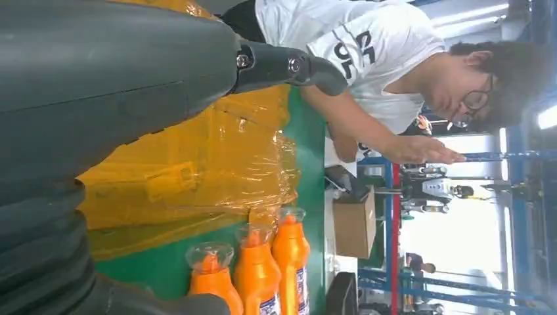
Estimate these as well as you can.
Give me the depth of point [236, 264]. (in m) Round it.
0.46 metres, roughly.
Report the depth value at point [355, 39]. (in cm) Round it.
It's roughly 65 centimetres from the lens.
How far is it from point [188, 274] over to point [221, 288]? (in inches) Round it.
Close to 2 inches.
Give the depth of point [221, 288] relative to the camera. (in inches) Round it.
The camera is 14 inches from point [221, 288].
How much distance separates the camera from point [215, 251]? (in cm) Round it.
That's 39 centimetres.
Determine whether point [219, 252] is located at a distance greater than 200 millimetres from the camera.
yes
